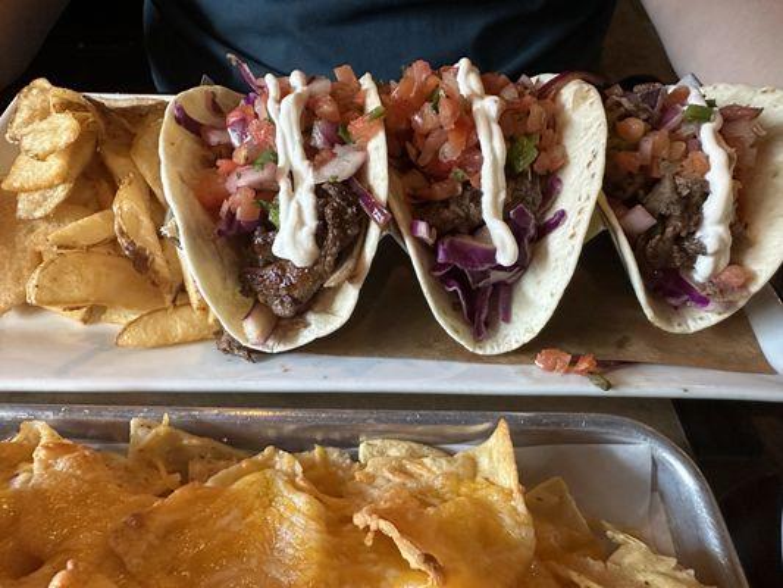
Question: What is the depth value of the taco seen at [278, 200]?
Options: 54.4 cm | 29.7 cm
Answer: 54.4 cm

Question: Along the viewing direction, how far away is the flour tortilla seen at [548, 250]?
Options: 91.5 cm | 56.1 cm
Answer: 56.1 cm

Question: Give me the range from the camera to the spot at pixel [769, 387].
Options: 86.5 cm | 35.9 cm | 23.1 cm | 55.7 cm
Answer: 55.7 cm

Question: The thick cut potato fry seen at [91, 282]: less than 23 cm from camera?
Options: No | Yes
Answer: No

